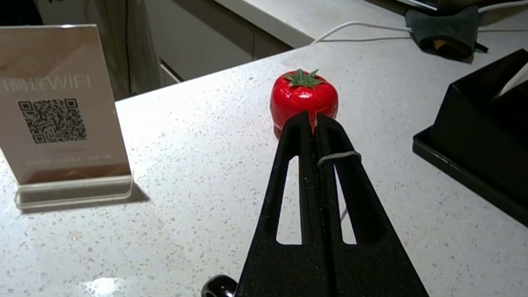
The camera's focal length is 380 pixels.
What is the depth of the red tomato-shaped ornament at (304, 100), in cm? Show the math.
Actual size ≈ 7.5 cm
Edge pixels: (269, 108), (337, 93)
Size in the image = √((337 − 269)² + (108 − 93)²) = 70 px
Distance from the camera = focal length × actual size / size in the image = 380 × 7.5 / 70 = 40.7 cm
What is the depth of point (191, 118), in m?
0.460
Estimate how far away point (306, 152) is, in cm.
10.5
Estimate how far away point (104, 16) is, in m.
1.527
